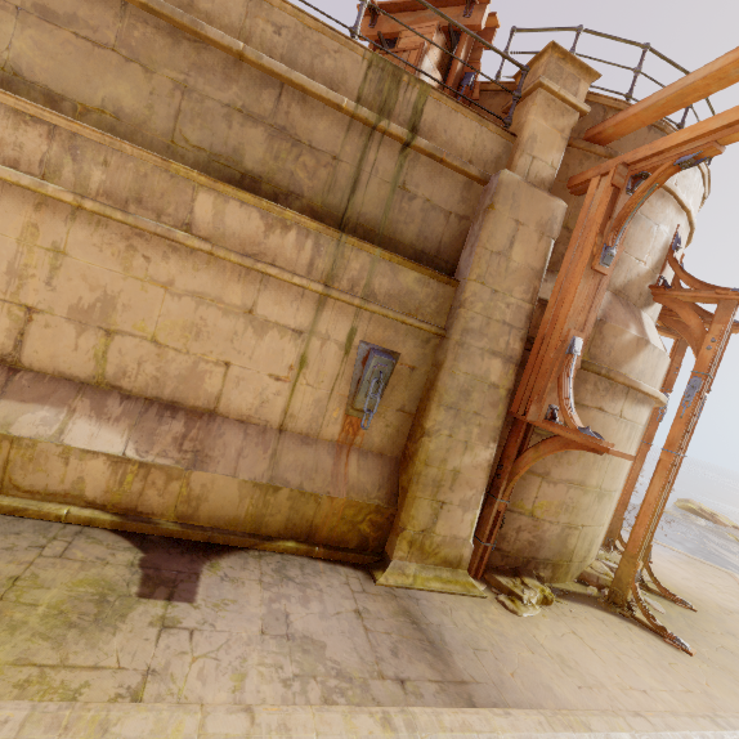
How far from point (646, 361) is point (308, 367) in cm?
514

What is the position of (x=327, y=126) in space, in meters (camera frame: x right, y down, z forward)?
(-0.48, -2.85, 5.01)

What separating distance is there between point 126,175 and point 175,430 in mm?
2690

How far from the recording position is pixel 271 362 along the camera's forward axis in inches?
196

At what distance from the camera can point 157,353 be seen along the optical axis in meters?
4.64

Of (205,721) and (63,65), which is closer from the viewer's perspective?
(205,721)

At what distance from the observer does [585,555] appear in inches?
258

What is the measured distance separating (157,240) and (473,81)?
5.26m

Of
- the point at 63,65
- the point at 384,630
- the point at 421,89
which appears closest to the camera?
the point at 384,630

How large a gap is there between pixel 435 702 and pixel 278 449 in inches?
116

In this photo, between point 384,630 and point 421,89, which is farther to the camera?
point 421,89

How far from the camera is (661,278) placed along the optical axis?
665 centimetres

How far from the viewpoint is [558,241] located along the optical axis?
6.09 meters

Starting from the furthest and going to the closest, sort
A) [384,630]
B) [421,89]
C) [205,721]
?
[421,89], [384,630], [205,721]

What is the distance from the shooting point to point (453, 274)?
5.67 meters

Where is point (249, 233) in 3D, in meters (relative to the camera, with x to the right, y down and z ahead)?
(-1.34, -1.52, 4.74)

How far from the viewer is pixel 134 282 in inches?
177

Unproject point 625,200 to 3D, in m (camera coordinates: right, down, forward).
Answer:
(3.14, -2.06, 5.05)

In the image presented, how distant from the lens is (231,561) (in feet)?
14.1

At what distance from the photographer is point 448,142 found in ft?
17.8

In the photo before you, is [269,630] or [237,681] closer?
[237,681]

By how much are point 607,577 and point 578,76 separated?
7479 mm

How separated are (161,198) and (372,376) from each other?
2.97 metres
